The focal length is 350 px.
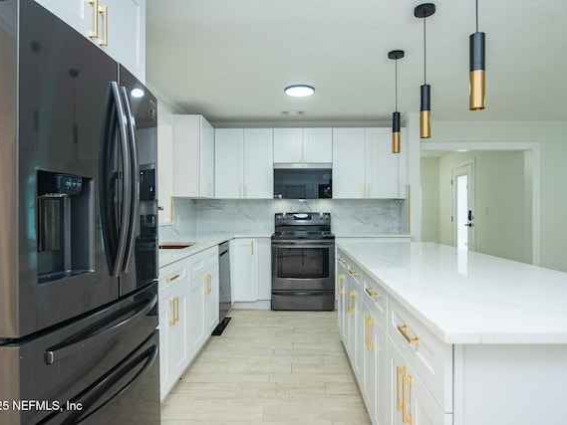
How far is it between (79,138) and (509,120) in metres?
5.01

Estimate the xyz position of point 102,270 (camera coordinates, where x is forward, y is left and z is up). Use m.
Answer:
(1.09, 0.57, -0.18)

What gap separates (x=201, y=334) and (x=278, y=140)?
2.52 m

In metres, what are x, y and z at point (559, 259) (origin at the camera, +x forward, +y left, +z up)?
(4.49, -3.65, -0.62)

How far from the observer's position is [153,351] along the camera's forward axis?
4.85 feet

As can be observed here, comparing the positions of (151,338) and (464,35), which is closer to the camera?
(151,338)

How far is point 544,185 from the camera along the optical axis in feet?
14.8

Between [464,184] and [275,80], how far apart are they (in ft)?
16.0

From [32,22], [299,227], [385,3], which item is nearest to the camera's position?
[32,22]

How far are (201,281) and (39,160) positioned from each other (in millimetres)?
2048

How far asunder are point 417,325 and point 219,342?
239 centimetres

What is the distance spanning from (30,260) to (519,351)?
1249 mm

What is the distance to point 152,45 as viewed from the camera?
2413 millimetres

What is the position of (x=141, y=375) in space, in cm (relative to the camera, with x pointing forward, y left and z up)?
(135, 55, -63)

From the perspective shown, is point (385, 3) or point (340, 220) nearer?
point (385, 3)

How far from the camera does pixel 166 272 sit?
2002mm

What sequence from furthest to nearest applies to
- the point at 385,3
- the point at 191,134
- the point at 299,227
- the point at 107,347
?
the point at 299,227
the point at 191,134
the point at 385,3
the point at 107,347

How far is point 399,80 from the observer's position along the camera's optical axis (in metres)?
3.04

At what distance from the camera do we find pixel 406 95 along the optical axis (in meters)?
3.44

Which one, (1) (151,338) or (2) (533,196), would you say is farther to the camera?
(2) (533,196)

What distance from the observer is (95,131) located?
1062 millimetres

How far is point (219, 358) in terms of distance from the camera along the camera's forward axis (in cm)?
276

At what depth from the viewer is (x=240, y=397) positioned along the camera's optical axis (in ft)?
7.17
